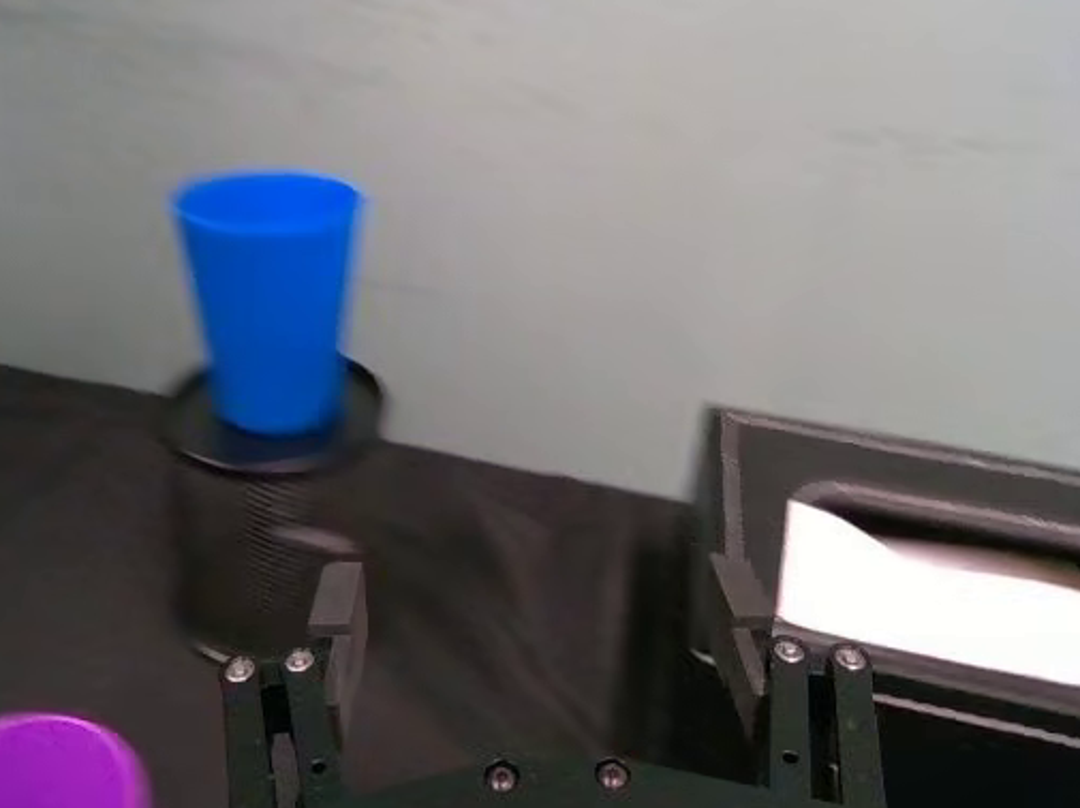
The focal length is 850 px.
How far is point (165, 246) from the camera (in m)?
0.795
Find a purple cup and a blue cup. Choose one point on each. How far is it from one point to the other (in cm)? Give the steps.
Purple cup: at (13, 766), depth ≈ 20.6 cm
Blue cup: at (266, 236), depth ≈ 25.9 cm
Gap in the image plane ≈ 14.4 cm
Depth gap = 25.9 − 20.6 = 5.3 cm
Total distance = √(gap in the image plane² + depth gap²) = √(14.4² + 5.3²) = 15.3 cm
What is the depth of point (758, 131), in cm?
63.7
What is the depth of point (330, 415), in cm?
31.4
